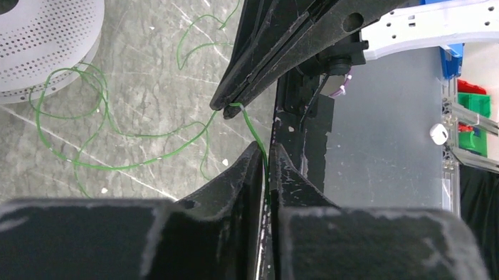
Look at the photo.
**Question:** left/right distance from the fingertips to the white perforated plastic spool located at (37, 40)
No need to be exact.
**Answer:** left by 9 in

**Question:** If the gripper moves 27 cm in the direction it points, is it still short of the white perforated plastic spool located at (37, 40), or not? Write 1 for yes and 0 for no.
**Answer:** 0

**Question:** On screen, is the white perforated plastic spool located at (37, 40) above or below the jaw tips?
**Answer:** above

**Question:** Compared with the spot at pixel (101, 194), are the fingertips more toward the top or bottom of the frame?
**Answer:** top

